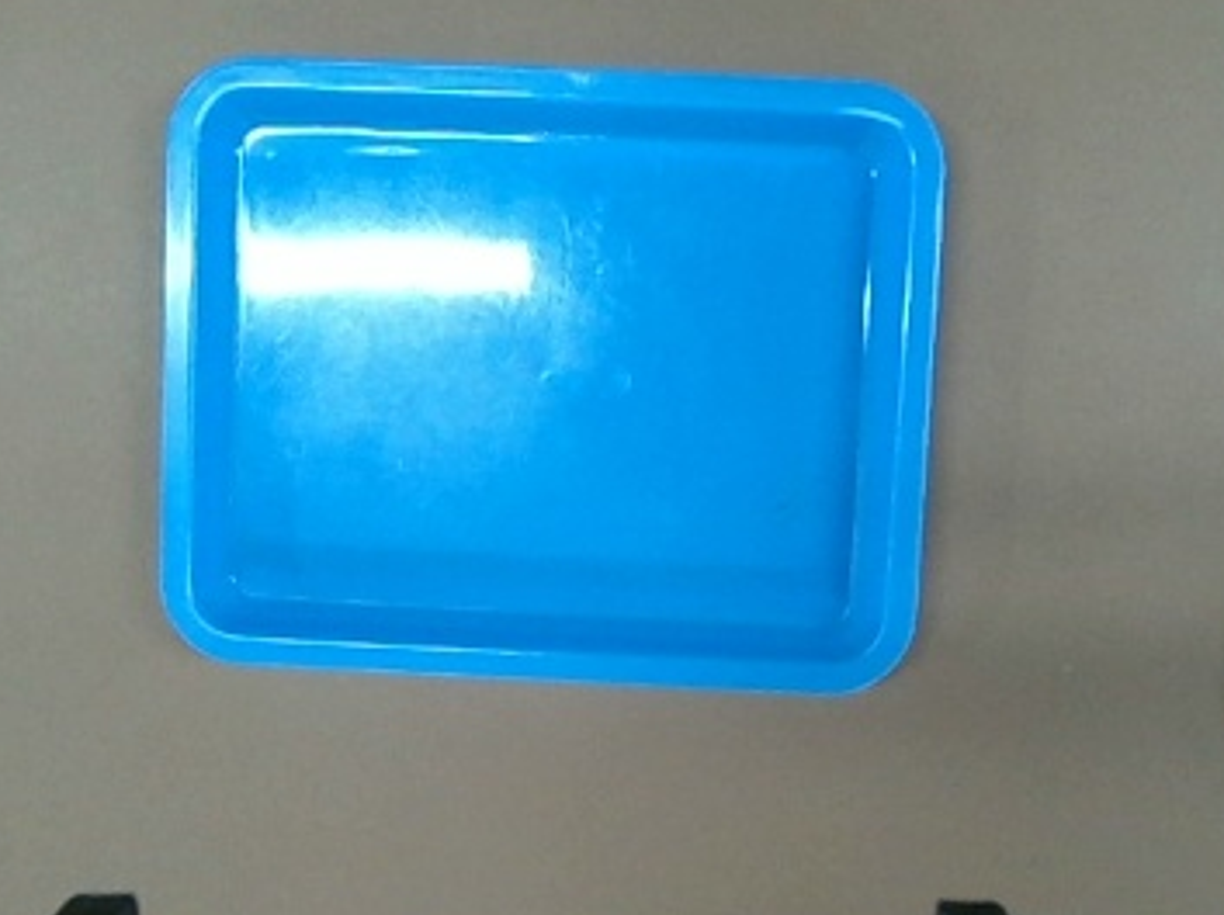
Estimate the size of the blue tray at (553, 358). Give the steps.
Real span: about 33.4 cm
Opposite edges: (166, 356), (928, 391)
Apparent span = sqrt((928 - 166)^2 + (391 - 356)^2) = 763 px
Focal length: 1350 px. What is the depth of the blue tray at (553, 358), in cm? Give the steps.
Distance = focal length * real span / apparent span = 1350 * 33.4 / 763 = 59.1 cm
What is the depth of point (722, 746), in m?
0.623
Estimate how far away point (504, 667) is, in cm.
59.2
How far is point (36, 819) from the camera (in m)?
0.633
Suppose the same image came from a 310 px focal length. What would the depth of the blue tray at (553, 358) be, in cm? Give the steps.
Distance = focal length * real span / apparent span = 310 * 33.4 / 763 = 13.6 cm
